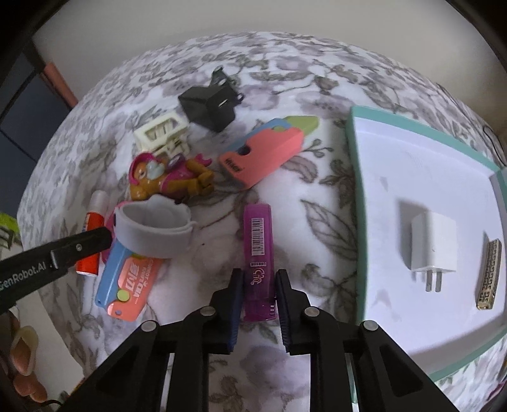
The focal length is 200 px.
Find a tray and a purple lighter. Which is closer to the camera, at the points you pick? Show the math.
Tray: pixel (411, 169), depth ≈ 14.0 cm
Purple lighter: pixel (259, 265), depth ≈ 11.9 cm
Comparison: 11.9 < 14.0
Closer to the camera: purple lighter
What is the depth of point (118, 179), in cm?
17.6
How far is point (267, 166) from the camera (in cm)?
14.0
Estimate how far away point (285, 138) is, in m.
0.142
